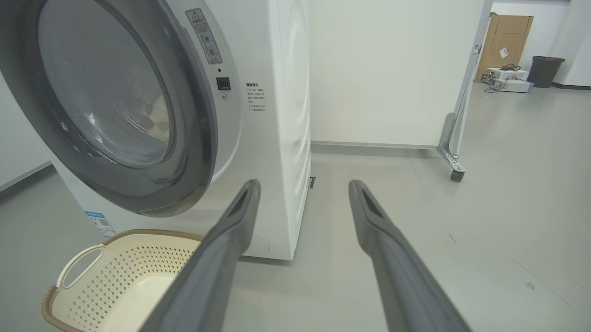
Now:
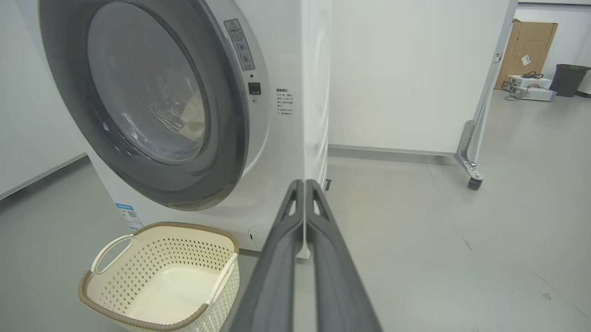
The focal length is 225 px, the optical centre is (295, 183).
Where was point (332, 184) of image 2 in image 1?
[316, 181]
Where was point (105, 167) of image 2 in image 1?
[70, 173]
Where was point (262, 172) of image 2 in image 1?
[237, 172]
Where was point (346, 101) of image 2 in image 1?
[327, 96]
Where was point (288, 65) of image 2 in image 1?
[257, 58]
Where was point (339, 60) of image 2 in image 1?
[318, 54]
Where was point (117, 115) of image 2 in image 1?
[79, 117]
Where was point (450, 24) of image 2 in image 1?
[429, 16]
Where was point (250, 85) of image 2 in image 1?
[218, 80]
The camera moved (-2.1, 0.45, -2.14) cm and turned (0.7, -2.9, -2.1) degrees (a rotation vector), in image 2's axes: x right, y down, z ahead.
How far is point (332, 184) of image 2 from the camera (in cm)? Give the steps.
Same point in image 1: (316, 181)
Lens distortion: small
Corrected for the turn = (316, 181) rotated by (-0.7, 2.9, 2.1) degrees = (328, 185)
Parallax in x = 328 − 332 = -4 px, too small to triangulate
Depth by eye ≈ 92.7 cm
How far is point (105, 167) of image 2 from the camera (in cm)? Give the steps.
Same point in image 1: (70, 173)
Lens distortion: too large to triangulate
Depth by eye ≈ 55.7 cm
